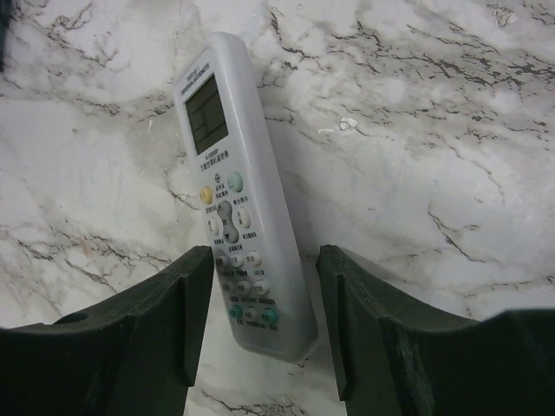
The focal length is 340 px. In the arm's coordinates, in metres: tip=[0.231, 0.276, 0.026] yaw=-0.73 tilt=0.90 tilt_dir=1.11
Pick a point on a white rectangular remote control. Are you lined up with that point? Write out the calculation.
White rectangular remote control: pixel (245, 214)
Where the gripper would land if lowered straight down: (265, 254)
Offset right in the image ≈ 0.001 m
Offset up in the image ≈ 0.018 m
Image right, in the arm's axes = (cos(yaw), sin(yaw)) = (cos(-0.73), sin(-0.73)) = (0.745, -0.667)
Image up, in the arm's axes = (-sin(yaw), cos(yaw)) = (0.667, 0.745)
Move = offset right × image right + offset up × image up = 0.001 × (0.745, -0.667) + 0.018 × (0.667, 0.745) = (0.013, 0.013) m
New position = tip + move = (0.231, 0.276) + (0.013, 0.013) = (0.244, 0.289) m
Length of the move = √(0.013² + 0.013²) = 0.018 m
Lined up (within 0.02 m)? 0.018 < 0.02, so yes
